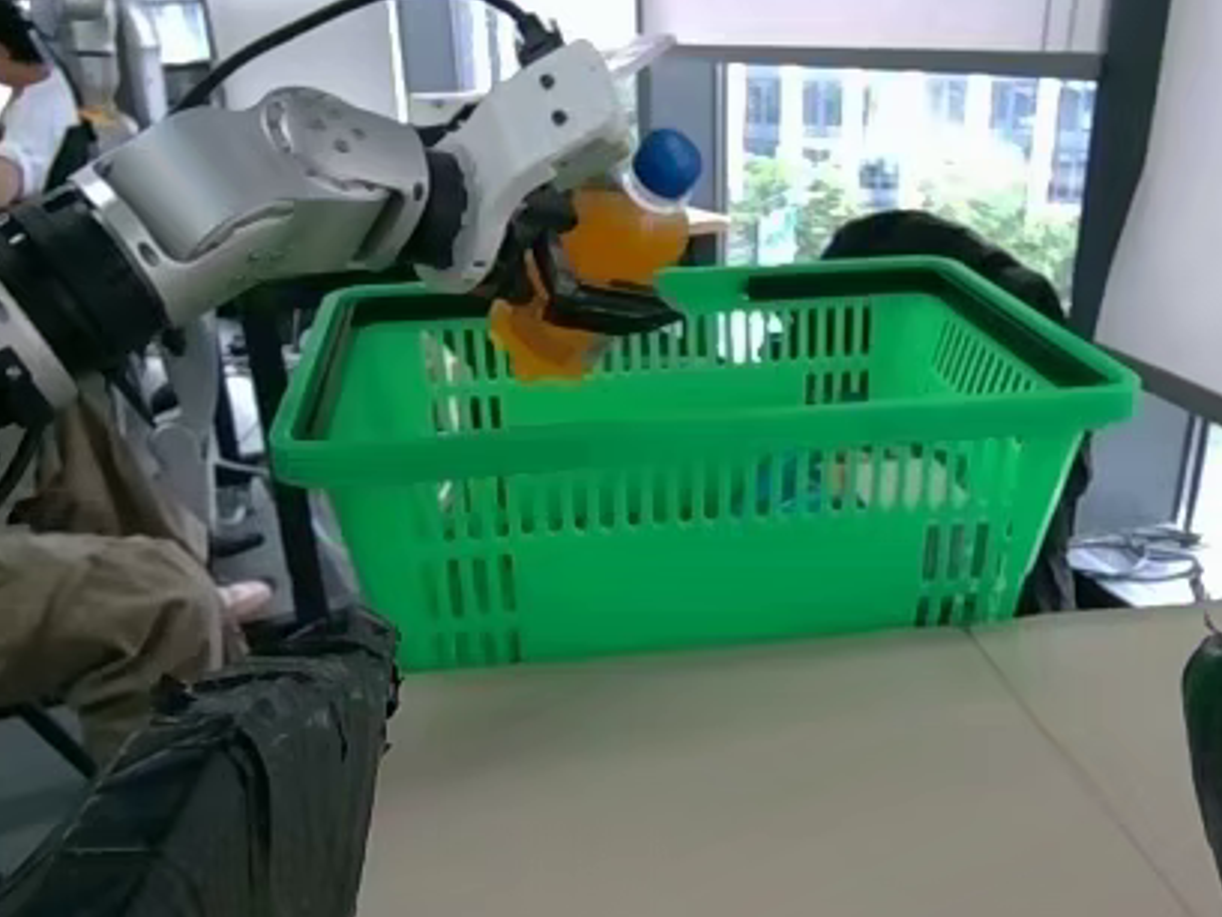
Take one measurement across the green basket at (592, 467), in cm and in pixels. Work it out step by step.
Actual span ≈ 34.2 cm
Endpoints: (298, 484), (1079, 439)
Span in the image = √((1079 - 298)² + (484 - 439)²) = 782 px
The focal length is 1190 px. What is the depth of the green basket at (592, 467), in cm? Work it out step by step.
Distance from the camera = focal length × actual span / span in the image = 1190 × 34.2 / 782 = 52.0 cm
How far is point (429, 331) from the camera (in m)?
0.743
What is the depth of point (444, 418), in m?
0.764
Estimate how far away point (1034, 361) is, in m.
0.599
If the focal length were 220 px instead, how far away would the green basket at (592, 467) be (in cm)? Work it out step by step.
Distance from the camera = focal length × actual span / span in the image = 220 × 34.2 / 782 = 9.6 cm
